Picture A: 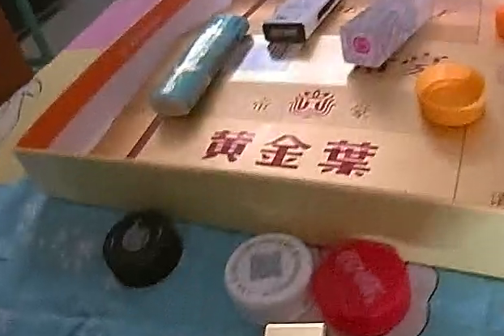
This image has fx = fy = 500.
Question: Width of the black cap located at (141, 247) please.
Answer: 0.030 meters

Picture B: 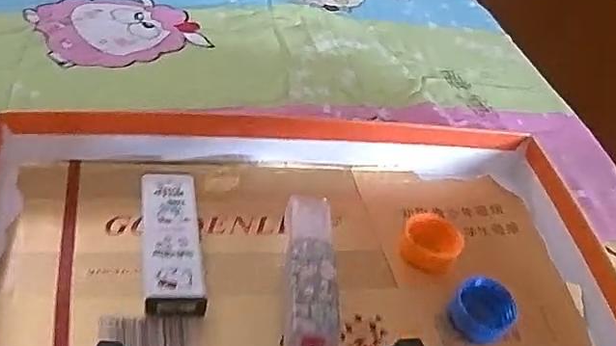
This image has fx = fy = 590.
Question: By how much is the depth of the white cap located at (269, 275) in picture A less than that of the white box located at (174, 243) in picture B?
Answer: 0.092 meters

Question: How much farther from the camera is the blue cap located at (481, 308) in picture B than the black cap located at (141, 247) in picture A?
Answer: 0.081 meters

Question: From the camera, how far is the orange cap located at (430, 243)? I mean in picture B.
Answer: 0.286 meters

